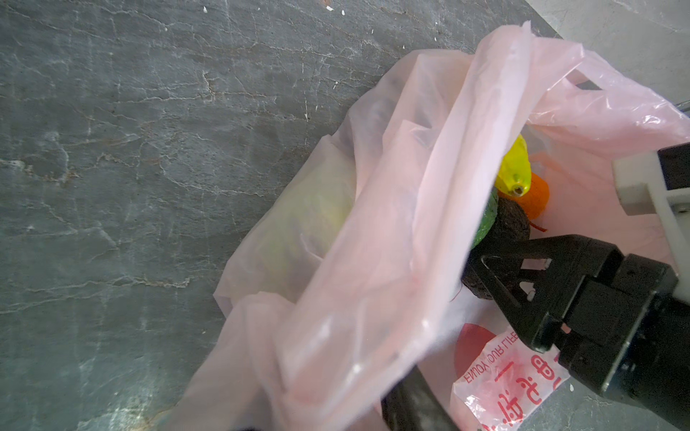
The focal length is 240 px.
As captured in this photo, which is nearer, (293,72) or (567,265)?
(567,265)

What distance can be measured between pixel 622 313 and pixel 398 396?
125 mm

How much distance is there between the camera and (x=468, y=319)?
8.75 inches

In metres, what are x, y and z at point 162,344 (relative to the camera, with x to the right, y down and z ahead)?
(-0.101, 0.072, 0.133)

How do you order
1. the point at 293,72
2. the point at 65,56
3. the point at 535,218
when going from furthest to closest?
1. the point at 535,218
2. the point at 293,72
3. the point at 65,56

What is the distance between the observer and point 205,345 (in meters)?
0.141

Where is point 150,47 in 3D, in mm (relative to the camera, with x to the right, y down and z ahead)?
(-128, -97, 158)

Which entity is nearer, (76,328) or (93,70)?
(76,328)

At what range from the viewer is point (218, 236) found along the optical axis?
0.507ft

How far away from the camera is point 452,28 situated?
0.309 meters

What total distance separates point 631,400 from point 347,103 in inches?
9.70

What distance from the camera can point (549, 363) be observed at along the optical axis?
0.577 feet

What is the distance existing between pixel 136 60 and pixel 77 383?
0.563ft

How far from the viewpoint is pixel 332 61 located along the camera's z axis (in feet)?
0.716

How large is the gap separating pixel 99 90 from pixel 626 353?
303mm

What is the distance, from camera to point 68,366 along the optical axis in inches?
4.62

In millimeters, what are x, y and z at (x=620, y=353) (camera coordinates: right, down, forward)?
(125, 63, 109)

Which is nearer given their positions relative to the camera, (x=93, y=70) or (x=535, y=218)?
(x=93, y=70)

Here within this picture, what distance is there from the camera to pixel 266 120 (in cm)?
18.2

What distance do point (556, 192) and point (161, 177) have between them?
0.327m

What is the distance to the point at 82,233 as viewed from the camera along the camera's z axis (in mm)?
128

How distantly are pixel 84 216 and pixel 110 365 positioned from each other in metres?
0.074

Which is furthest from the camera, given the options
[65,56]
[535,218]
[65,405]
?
[535,218]
